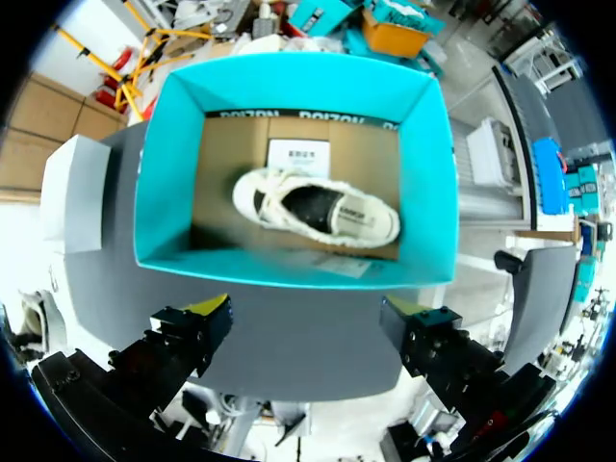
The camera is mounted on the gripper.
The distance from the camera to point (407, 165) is 31 centimeters.
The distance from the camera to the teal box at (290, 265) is 25 centimeters.
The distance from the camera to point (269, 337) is 35 centimeters.
